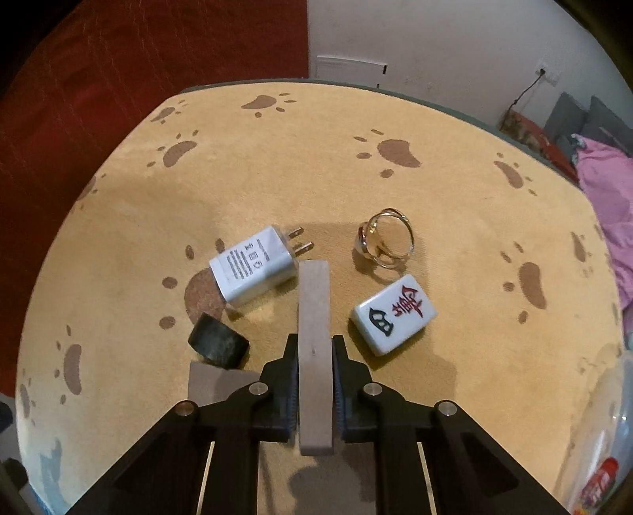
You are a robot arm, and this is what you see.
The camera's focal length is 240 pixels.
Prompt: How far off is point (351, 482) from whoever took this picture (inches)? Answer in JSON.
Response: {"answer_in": 3.9}

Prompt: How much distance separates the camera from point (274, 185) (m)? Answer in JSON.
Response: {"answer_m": 0.175}

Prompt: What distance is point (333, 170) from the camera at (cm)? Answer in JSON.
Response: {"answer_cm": 18.0}

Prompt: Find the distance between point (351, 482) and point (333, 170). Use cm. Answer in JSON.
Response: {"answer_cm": 21.5}

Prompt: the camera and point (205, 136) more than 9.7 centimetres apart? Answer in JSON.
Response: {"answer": true}

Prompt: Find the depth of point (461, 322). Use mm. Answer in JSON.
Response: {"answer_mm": 135}

